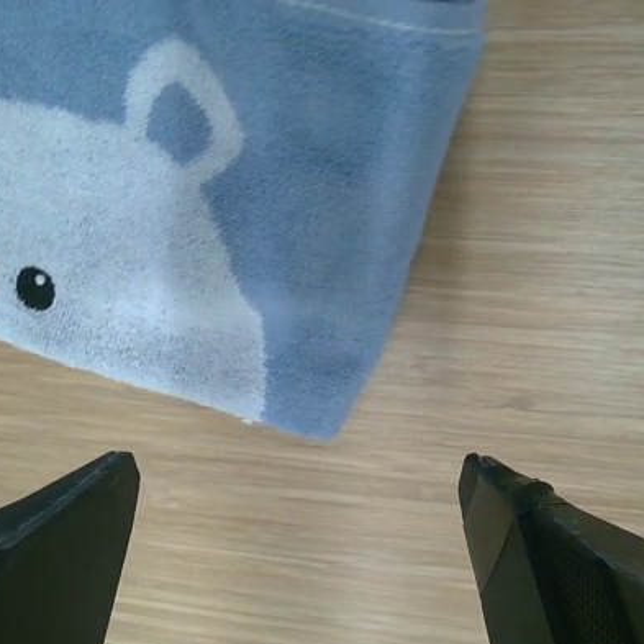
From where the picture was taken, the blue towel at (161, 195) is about 18.0 centimeters away.
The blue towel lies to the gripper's left.
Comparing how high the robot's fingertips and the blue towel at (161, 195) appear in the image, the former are lower.
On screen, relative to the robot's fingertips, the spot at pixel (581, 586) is lower.
